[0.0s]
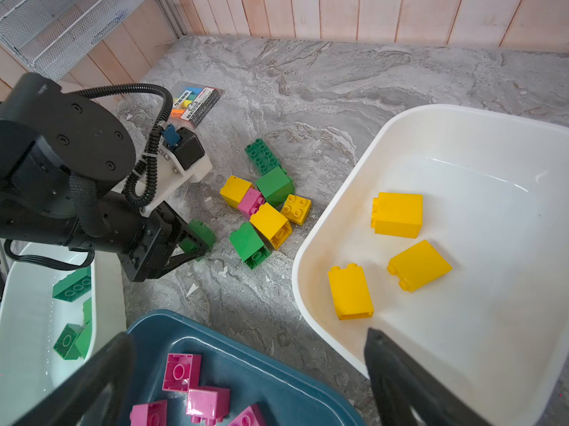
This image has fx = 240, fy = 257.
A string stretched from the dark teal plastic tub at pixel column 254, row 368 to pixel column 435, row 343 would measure 16.7 cm.
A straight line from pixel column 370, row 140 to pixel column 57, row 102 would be 33.9 cm long.
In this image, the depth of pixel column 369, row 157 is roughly 26.2 cm.
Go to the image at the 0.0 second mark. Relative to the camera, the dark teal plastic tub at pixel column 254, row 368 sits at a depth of 24.7 cm.
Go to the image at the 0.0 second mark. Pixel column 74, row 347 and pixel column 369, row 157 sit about 42.3 cm from each other.
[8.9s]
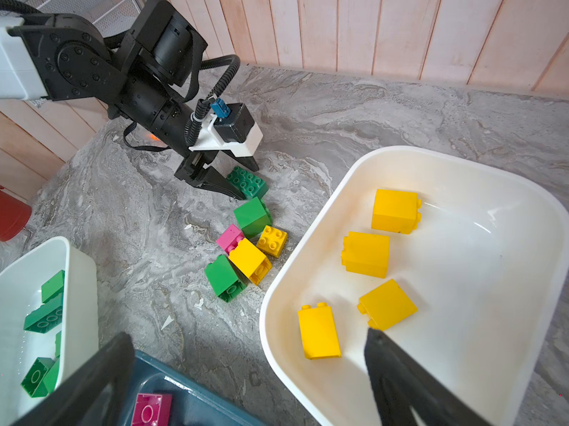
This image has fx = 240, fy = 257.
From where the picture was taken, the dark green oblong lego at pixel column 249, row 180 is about 35.6 cm away.
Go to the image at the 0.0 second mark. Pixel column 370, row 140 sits 34.9 cm from the camera.
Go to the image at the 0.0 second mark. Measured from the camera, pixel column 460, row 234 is 27.0 cm away.
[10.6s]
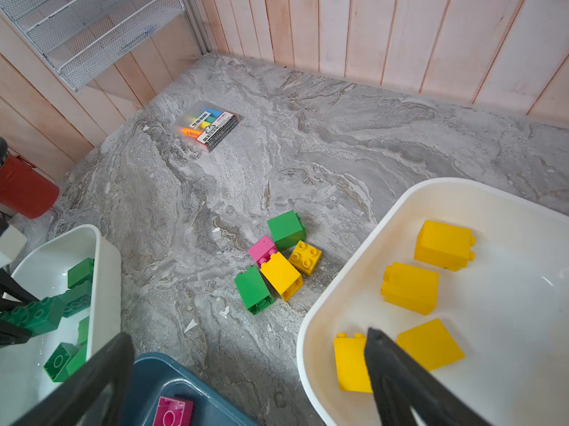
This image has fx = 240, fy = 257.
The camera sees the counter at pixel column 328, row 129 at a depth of 43.1 cm.
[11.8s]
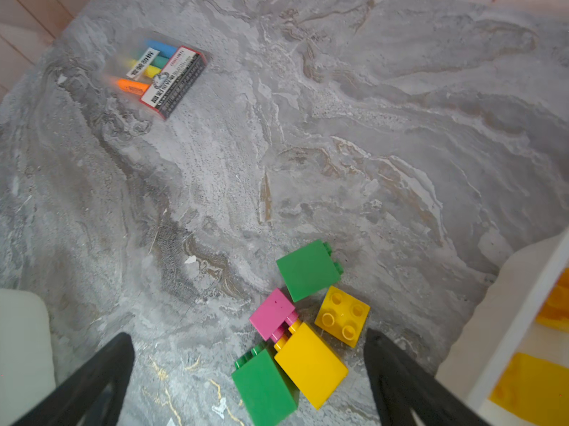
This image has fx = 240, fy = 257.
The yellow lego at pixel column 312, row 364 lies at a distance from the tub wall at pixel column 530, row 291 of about 12.2 cm.
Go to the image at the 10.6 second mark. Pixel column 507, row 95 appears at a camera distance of 40.0 cm.
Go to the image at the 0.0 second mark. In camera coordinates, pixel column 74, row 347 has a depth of 27.7 cm.
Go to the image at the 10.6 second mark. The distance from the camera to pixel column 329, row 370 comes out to 24.3 cm.
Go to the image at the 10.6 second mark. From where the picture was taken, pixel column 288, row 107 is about 48.3 cm away.
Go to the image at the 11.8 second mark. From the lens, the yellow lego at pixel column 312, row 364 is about 16.9 cm away.
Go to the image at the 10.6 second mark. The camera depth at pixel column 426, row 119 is 40.1 cm.
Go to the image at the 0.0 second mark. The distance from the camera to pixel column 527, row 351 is 21.9 cm.
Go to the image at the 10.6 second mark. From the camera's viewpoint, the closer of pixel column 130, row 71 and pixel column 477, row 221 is pixel column 477, row 221.
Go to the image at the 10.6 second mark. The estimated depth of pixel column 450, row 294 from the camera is 27.6 cm.
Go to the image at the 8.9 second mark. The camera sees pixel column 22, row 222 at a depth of 45.5 cm.
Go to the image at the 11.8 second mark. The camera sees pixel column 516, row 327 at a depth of 13.7 cm.
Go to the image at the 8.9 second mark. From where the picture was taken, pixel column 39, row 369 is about 26.7 cm away.
